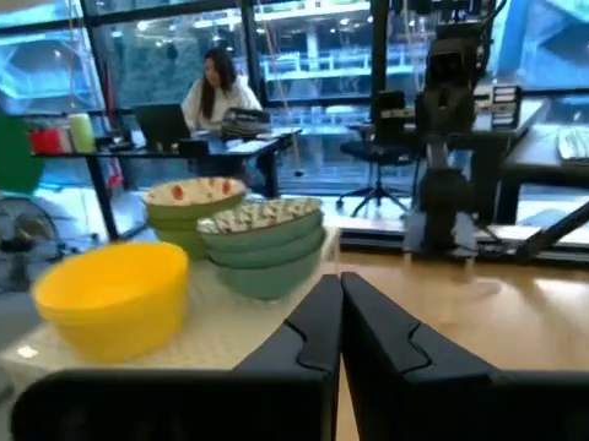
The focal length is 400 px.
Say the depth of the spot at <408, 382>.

5.5 cm

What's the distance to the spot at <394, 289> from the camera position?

63.3 cm

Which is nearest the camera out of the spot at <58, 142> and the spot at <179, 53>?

the spot at <58, 142>

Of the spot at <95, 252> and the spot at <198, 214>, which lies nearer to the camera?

the spot at <95, 252>

